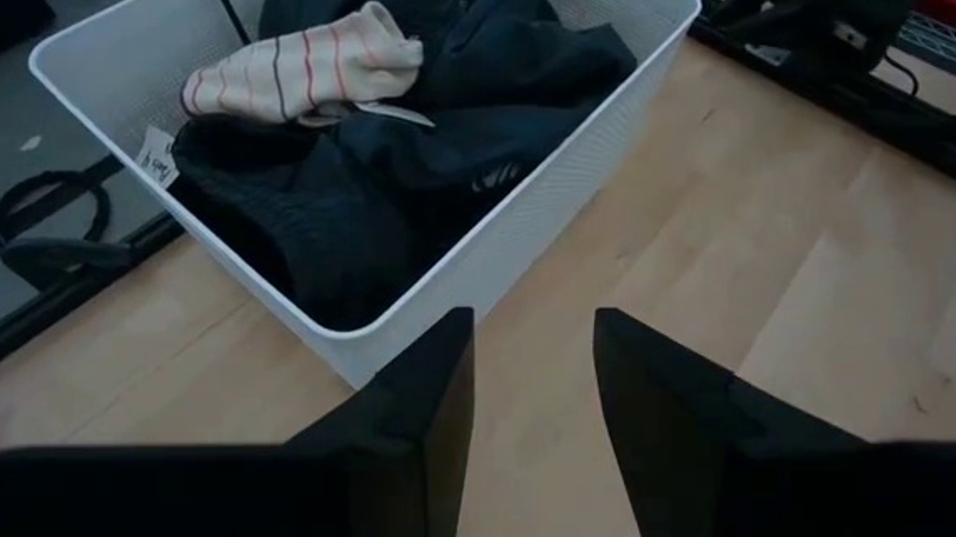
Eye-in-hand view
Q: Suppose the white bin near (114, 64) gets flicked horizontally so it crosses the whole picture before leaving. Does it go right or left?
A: right
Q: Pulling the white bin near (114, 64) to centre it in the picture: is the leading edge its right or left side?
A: right
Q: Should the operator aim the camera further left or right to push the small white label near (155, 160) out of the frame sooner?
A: right
